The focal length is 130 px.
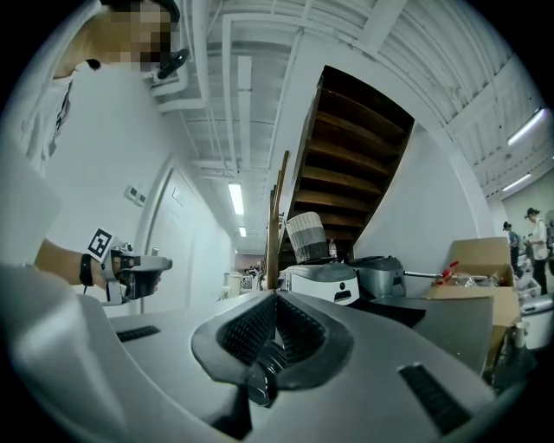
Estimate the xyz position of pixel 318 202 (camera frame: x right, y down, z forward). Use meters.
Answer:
(0.474, -0.254, 1.448)

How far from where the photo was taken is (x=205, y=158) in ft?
5.137

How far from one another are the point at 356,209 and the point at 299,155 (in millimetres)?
1043

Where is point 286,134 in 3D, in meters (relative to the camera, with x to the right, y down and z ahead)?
(0.098, -0.961, 1.220)

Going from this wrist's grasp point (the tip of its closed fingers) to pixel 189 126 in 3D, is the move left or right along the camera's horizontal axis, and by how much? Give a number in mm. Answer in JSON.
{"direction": "left", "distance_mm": 1048}

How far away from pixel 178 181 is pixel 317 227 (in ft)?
5.383

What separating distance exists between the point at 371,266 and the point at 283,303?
1.414 m

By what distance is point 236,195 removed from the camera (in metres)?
2.173

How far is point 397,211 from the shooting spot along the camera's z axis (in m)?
1.282

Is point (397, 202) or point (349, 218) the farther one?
point (349, 218)

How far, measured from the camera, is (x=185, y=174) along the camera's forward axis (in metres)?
1.440

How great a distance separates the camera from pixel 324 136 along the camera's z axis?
1094 mm

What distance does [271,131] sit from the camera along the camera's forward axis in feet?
4.606

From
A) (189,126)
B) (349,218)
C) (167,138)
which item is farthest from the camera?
(349,218)

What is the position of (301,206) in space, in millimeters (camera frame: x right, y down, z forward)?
(302, -226, 1559)

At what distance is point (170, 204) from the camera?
1204mm

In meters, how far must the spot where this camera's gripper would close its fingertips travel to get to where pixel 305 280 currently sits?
0.857

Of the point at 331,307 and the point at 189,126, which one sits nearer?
the point at 331,307

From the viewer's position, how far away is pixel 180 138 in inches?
45.55

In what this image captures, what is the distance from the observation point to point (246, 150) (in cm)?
138.0

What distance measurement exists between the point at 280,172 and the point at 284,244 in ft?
3.271

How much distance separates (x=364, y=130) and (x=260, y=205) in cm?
256.6

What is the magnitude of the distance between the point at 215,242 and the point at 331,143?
2974mm

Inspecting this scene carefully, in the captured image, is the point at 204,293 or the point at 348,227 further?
the point at 204,293

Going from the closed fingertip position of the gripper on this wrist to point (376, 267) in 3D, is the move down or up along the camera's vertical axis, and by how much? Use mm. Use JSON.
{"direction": "down", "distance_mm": 363}

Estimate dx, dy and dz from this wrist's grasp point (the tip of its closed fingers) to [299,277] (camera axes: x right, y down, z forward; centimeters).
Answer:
(17.8, 33.6, 81.3)

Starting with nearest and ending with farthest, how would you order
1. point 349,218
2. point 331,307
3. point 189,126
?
point 331,307 < point 189,126 < point 349,218
